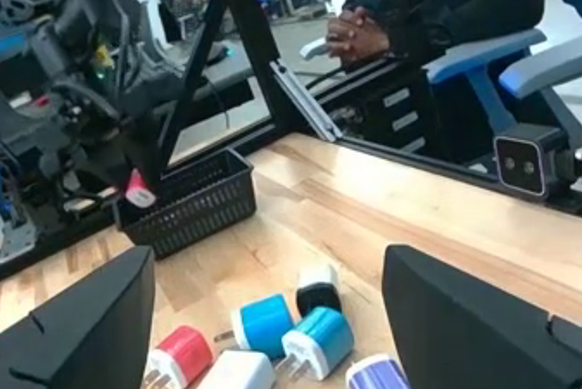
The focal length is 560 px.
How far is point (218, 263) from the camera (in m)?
0.532
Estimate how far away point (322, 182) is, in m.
0.606
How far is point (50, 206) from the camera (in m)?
0.733
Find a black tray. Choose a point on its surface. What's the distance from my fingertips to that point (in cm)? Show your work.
Where the fingertips would meet: pixel (273, 266), depth ≈ 11.0 cm
Black tray: pixel (202, 197), depth ≈ 58.0 cm
Ahead = object depth − fingertip depth = 58.0 − 11.0 = 47.0 cm
Right of the fingertips ≈ -2.9 cm
Down from the fingertips ≈ 1.2 cm
Total distance = √(ahead² + right² + down²) = √(47.0² + (-2.9)² + 1.2²) = 47.1 cm
